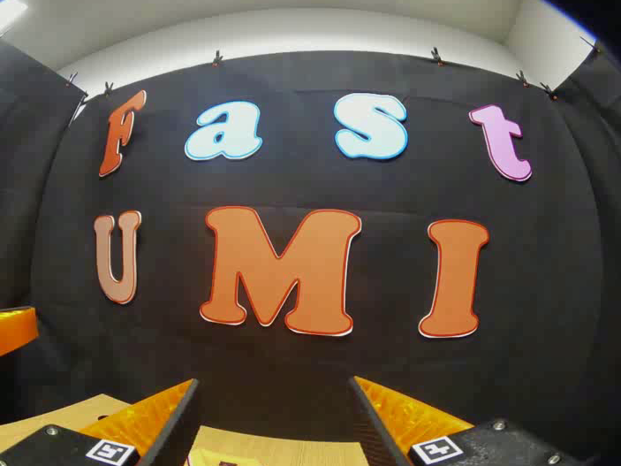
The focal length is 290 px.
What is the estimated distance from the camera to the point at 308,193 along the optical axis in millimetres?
648

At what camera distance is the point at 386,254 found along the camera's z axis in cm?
60.7

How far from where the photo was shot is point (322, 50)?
78.3cm

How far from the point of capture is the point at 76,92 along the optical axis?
70.5 centimetres

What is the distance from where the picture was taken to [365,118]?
71.0cm

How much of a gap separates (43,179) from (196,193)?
2.002 ft

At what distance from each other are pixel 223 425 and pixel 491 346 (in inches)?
29.68

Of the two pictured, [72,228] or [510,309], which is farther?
[72,228]

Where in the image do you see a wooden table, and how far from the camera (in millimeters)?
(321,463), 455 millimeters

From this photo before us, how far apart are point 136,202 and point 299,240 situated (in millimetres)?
459

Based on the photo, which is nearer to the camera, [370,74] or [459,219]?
[459,219]

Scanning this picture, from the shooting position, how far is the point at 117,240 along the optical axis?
2.119 ft

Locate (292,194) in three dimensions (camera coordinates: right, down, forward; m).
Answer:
(-0.039, -0.100, 0.648)

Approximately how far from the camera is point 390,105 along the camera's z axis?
724 millimetres

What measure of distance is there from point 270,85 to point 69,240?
0.815m

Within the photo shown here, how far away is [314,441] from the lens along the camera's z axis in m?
0.565

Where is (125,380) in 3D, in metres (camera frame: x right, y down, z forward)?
(-0.538, 0.493, 0.597)
